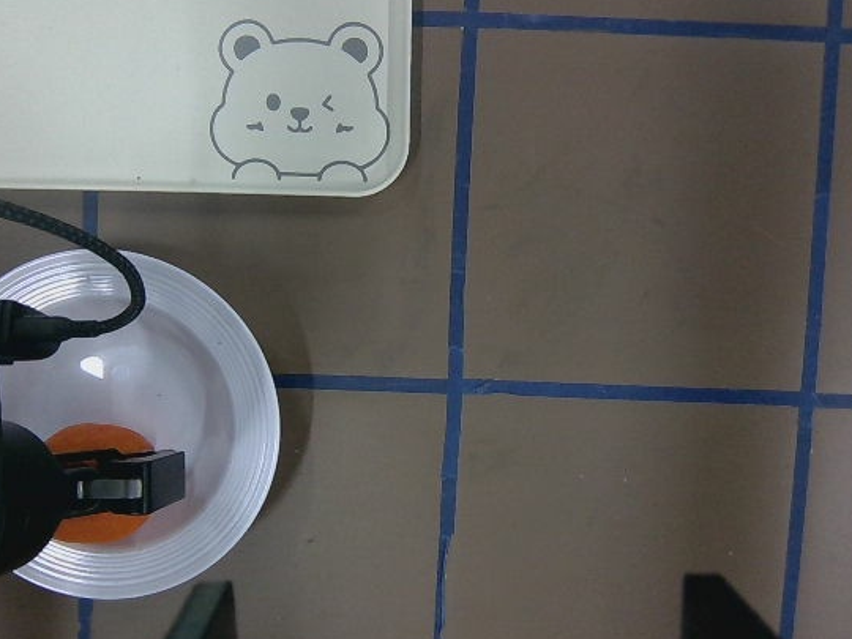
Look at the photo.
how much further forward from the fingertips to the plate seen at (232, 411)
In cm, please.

30.8

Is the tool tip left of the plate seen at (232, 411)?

no

